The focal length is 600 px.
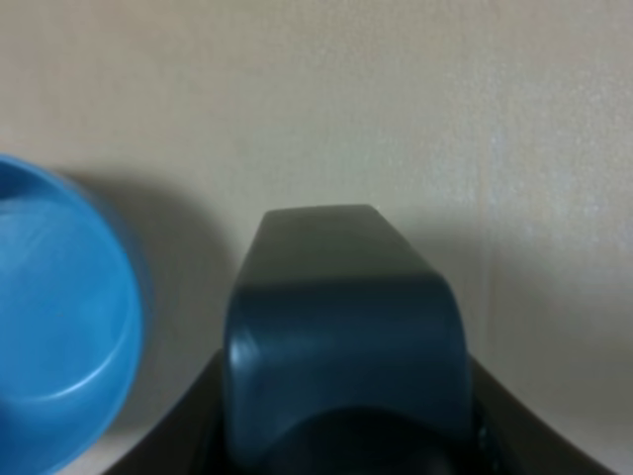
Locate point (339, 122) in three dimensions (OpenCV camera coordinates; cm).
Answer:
(0.9, -5.1, 26.5)

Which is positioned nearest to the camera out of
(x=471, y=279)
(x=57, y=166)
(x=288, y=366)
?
(x=288, y=366)

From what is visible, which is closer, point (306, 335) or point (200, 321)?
point (306, 335)

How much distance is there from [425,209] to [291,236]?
14.7cm

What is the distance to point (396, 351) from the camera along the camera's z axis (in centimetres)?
8.5

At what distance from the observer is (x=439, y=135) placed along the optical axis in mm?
271

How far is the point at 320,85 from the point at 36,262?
0.141 metres

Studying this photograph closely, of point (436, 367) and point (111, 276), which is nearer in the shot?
point (436, 367)

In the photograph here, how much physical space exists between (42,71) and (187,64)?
0.058 meters

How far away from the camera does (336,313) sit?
3.38 inches

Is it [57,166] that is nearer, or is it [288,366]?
[288,366]

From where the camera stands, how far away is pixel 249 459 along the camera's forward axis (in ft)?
0.280

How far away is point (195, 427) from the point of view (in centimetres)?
8.4

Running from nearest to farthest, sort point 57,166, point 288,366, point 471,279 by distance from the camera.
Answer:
1. point 288,366
2. point 57,166
3. point 471,279

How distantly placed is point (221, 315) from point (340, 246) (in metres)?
0.155

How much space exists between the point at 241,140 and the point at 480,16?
0.120 m

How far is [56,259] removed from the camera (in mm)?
252

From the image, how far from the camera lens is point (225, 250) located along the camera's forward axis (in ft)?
0.860

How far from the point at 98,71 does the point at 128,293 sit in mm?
93

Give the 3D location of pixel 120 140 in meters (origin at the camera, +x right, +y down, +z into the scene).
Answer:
(-0.083, -0.041, 0.254)

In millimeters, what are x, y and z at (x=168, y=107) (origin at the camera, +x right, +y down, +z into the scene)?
(-64, -55, 257)

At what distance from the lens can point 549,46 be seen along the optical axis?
0.902ft

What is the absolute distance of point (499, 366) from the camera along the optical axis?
28.0 cm
